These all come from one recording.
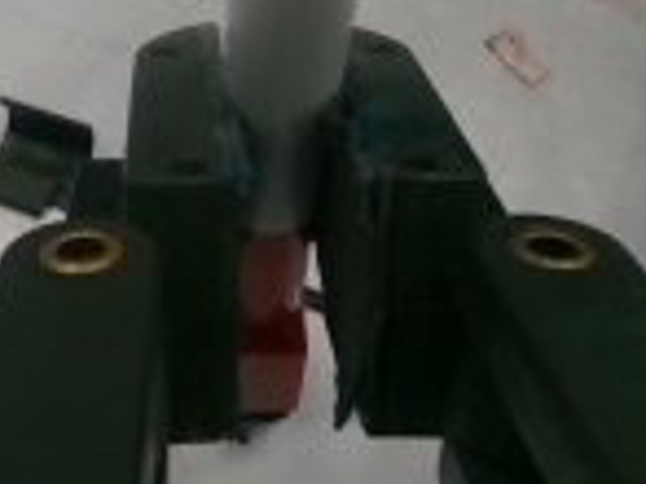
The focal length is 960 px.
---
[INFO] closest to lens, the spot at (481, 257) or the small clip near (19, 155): The spot at (481, 257)
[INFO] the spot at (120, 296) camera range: 7 centimetres
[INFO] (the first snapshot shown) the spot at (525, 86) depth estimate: 18 centimetres
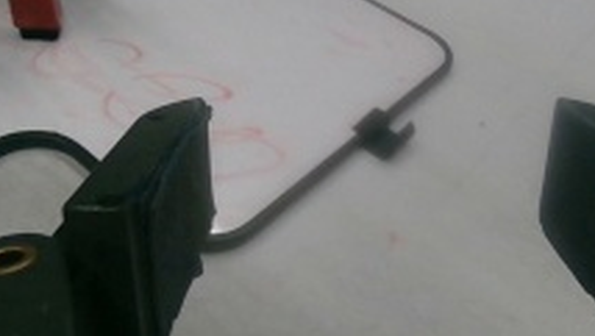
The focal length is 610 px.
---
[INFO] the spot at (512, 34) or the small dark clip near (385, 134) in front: The small dark clip near (385, 134)
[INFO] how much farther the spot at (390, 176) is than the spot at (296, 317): 4 centimetres
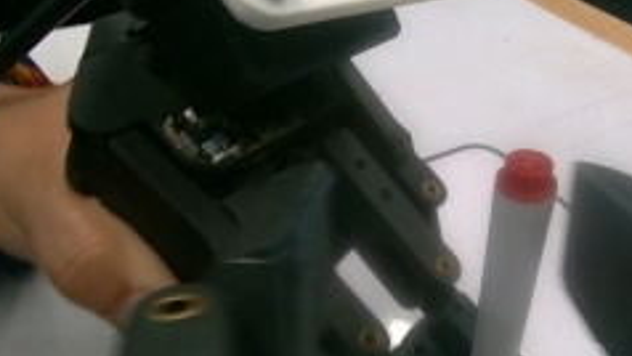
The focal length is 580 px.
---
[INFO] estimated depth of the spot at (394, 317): 25 centimetres
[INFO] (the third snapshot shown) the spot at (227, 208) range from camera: 14 centimetres
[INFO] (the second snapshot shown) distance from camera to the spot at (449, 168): 23 centimetres
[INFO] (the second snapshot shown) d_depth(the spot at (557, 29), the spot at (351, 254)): 11 centimetres
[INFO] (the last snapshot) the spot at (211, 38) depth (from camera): 13 centimetres
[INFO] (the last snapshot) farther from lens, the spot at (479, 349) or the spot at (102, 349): The spot at (102, 349)
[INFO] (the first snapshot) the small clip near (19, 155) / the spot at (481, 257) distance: 10 centimetres
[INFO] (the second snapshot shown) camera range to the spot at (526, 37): 30 centimetres
